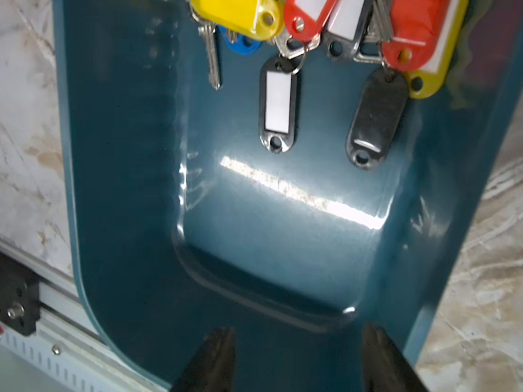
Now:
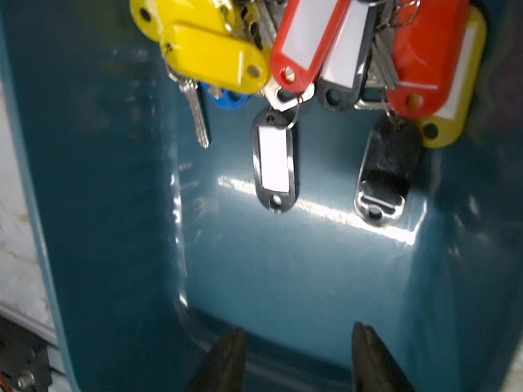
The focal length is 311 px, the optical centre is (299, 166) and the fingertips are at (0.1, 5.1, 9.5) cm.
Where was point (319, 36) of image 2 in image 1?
out of view
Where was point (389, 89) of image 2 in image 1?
[385, 42]
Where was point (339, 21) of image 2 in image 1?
out of view
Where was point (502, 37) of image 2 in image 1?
[480, 3]
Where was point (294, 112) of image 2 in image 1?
[300, 60]
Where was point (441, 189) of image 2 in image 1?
[420, 136]
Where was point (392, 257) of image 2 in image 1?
[374, 199]
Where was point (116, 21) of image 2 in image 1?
out of view
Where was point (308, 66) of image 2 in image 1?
[317, 18]
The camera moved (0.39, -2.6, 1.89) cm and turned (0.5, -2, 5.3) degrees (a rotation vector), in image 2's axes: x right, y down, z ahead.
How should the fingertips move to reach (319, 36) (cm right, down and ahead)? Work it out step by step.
Match in image 1: out of view, so can't triangulate
Estimated depth ≈ 11.7 cm
Right of the camera ≈ 0.8 cm
Down from the camera ≈ -4.6 cm
Offset = (right, down, depth) - fingertips = (0.8, -4.6, 11.7) - (0.1, 5.1, 9.5) = (0.7, -9.7, 2.2) cm
Between the fingers? no
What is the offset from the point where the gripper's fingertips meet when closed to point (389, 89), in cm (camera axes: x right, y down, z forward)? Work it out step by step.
Match in image 1: (385, 42)
Lens distortion: small, but non-square pixels can throw off triangulation
Estimated depth ≈ 11.9 cm
Right of the camera ≈ 3.5 cm
Down from the camera ≈ -2.8 cm
Offset = (right, down, depth) - fingertips = (3.5, -2.8, 11.9) - (0.1, 5.1, 9.5) = (3.4, -7.9, 2.4) cm
Between the fingers? no
